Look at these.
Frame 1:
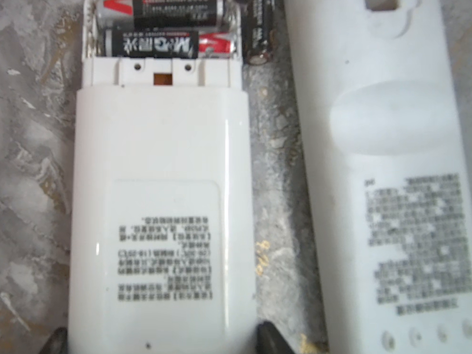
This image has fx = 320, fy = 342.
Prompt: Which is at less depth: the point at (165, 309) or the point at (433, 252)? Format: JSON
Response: {"value": "point at (165, 309)"}

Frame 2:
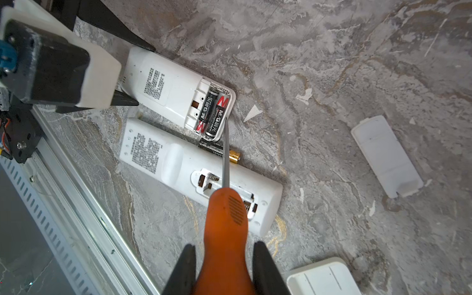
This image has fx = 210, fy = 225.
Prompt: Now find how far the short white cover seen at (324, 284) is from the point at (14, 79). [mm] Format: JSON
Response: {"value_mm": 259}

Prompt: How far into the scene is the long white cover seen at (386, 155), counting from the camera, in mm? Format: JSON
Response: {"value_mm": 177}

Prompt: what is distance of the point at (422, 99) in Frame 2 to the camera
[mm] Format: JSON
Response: {"value_mm": 169}

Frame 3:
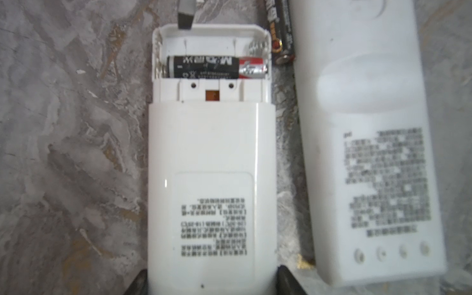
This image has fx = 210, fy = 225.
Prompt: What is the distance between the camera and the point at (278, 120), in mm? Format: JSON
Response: {"value_mm": 107}

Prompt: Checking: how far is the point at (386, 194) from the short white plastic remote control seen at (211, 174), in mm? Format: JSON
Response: {"value_mm": 69}

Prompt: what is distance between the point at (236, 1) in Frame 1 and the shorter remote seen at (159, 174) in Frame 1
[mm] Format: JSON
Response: {"value_mm": 62}

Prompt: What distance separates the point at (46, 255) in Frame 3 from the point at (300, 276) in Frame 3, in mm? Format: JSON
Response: {"value_mm": 119}

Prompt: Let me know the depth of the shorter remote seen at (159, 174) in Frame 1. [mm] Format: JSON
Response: {"value_mm": 88}

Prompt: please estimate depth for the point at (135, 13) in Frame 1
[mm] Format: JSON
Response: {"value_mm": 96}

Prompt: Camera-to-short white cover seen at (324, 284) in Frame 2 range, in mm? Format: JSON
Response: {"value_mm": 203}

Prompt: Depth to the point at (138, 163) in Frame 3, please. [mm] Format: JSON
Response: {"value_mm": 97}

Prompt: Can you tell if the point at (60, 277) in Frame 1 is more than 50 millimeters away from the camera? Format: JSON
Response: {"value": true}

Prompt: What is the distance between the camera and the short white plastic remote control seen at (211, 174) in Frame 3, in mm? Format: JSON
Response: {"value_mm": 85}

